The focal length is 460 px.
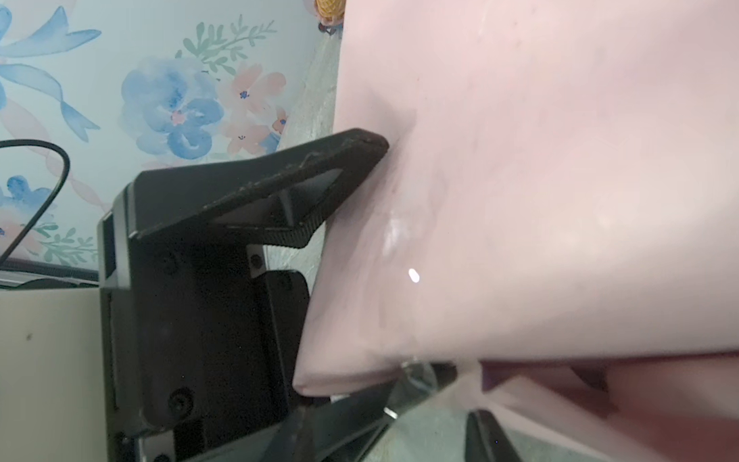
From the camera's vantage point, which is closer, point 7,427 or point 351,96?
point 7,427

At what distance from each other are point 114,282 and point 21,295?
2.4cm

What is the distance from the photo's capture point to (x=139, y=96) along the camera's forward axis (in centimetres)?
62.8

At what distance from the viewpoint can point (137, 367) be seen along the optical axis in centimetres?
13.6

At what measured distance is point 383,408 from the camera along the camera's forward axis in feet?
0.347

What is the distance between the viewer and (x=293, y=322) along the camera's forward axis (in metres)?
0.175

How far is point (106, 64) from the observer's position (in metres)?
0.594

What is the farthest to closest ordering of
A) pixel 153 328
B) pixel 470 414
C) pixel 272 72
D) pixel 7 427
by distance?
pixel 272 72
pixel 153 328
pixel 7 427
pixel 470 414

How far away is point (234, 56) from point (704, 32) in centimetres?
65.7

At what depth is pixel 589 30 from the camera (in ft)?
0.204

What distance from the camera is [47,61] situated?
57.5 centimetres

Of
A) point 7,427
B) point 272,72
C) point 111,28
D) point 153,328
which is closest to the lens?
point 7,427

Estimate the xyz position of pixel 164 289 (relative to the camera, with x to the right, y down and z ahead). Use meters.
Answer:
(-0.063, 0.016, 0.148)

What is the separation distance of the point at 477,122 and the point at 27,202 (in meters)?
0.792

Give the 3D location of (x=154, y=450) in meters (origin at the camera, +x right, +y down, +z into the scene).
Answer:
(-0.061, 0.058, 0.142)

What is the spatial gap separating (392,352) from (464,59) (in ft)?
0.205

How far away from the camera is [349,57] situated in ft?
0.557

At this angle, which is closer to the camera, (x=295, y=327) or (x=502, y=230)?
(x=502, y=230)

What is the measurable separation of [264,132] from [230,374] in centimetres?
59.0

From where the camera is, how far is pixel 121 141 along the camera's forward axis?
66.1cm

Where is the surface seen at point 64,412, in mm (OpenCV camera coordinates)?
(-83, 46, 135)

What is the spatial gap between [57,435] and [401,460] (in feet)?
0.489

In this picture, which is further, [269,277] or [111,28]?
[111,28]
